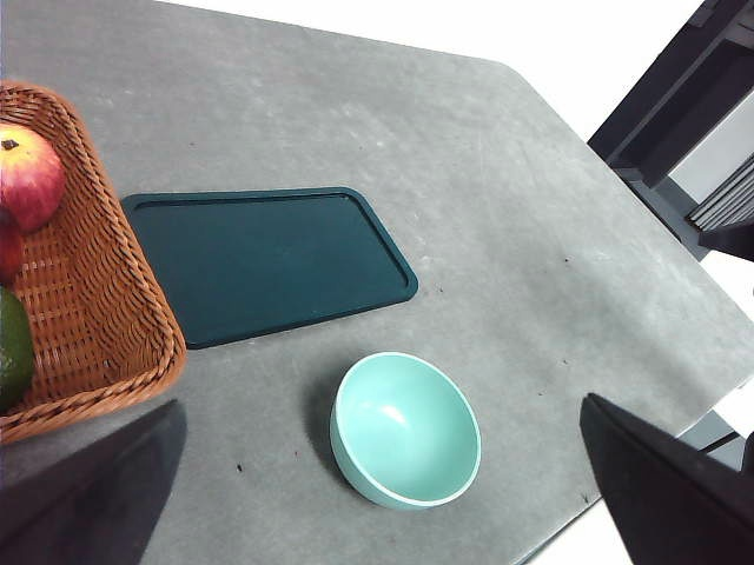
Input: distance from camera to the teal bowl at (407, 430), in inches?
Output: 17.5 inches.
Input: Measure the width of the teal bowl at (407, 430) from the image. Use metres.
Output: 0.119 metres.
